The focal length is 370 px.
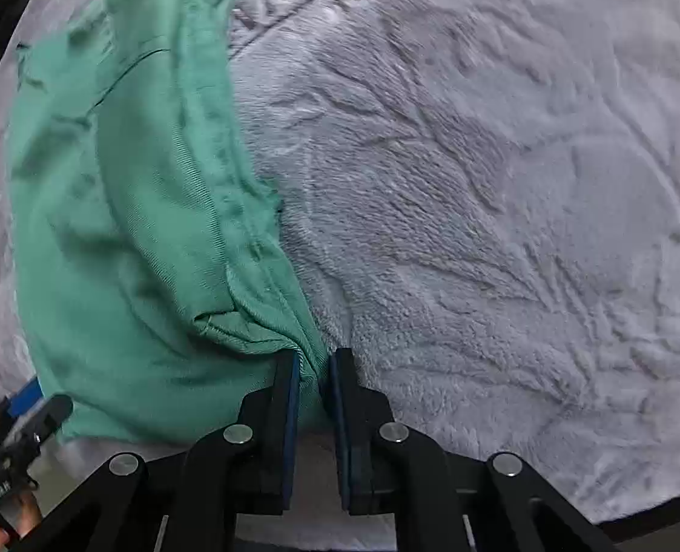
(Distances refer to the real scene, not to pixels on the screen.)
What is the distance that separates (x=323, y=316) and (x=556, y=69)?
0.104 meters

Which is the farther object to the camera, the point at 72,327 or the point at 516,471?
the point at 72,327

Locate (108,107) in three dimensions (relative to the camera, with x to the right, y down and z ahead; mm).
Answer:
(-95, -70, 122)

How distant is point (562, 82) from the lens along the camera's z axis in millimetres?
79

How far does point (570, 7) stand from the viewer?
0.074 m

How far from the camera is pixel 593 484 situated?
0.083 meters

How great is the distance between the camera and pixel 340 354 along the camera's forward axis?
0.364 feet

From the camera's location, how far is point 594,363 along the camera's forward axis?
0.080m

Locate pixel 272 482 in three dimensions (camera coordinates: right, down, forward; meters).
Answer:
(-0.013, 0.042, 0.067)

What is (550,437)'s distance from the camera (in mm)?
88

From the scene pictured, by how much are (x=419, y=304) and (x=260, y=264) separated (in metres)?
0.052

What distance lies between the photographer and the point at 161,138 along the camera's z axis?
0.363 ft

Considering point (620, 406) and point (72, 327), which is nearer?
point (620, 406)

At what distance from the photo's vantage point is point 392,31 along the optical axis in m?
0.101

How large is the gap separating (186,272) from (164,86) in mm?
66

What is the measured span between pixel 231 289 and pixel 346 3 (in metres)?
0.109

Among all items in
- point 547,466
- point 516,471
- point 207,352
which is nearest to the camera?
point 516,471

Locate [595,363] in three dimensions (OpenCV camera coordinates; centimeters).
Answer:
(6.7, 2.3, 8.0)

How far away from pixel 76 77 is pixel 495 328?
24.4 cm

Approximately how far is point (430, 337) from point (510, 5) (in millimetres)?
103

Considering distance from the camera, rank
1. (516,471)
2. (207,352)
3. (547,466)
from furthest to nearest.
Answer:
(207,352) → (547,466) → (516,471)

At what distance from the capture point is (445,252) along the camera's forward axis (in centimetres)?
9.9
